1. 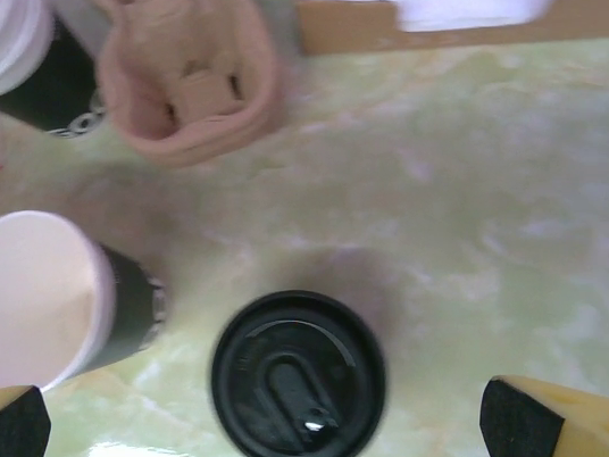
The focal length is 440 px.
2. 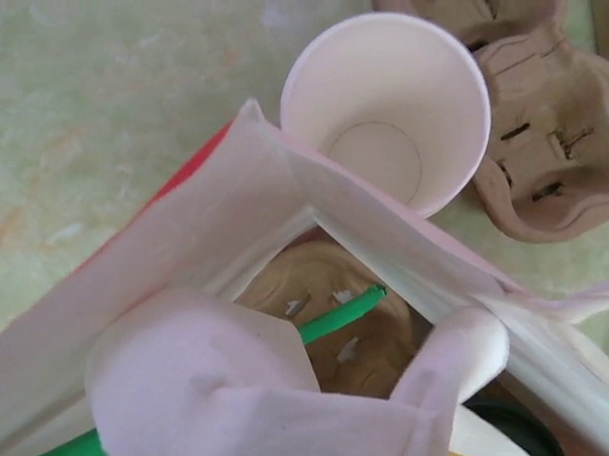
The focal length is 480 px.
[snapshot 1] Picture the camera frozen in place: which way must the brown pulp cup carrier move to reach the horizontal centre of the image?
right

